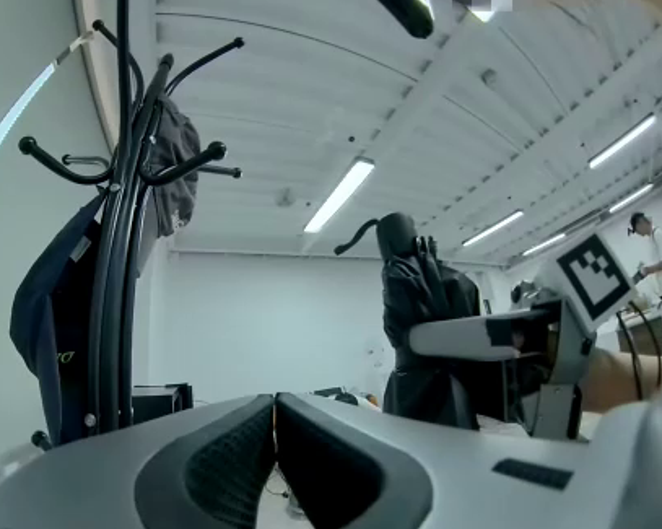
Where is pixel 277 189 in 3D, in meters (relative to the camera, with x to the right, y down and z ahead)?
(-0.557, -0.816, 2.555)

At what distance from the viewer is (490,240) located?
4512 mm

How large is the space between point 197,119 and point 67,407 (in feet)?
6.761

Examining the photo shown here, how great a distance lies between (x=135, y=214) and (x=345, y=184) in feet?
6.849

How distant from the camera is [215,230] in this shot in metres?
2.976

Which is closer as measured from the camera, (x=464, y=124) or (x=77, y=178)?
(x=77, y=178)

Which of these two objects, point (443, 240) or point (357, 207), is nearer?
point (357, 207)

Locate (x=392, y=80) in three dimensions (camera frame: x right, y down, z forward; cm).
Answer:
(51.6, -137.2, 165.9)

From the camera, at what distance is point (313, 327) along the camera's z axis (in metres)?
3.432

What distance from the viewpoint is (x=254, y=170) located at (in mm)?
2216

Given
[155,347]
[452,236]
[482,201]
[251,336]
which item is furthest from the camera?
[452,236]

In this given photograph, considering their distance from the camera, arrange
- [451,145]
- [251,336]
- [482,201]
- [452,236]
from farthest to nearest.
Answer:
[452,236], [482,201], [251,336], [451,145]

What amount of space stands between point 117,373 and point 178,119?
368 mm

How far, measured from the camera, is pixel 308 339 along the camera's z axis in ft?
10.925

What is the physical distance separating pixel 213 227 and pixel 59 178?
7.440 ft

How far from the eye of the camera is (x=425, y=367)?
0.176m

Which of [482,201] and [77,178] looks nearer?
[77,178]

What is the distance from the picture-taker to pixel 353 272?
4.172 metres

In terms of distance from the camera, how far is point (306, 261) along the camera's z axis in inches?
150.99

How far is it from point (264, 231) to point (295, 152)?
1.422m

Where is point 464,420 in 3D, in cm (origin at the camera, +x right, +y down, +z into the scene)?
(9.5, 10.2, 14.5)

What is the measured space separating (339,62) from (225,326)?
2965 millimetres

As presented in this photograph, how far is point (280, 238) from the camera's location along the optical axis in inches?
140.05
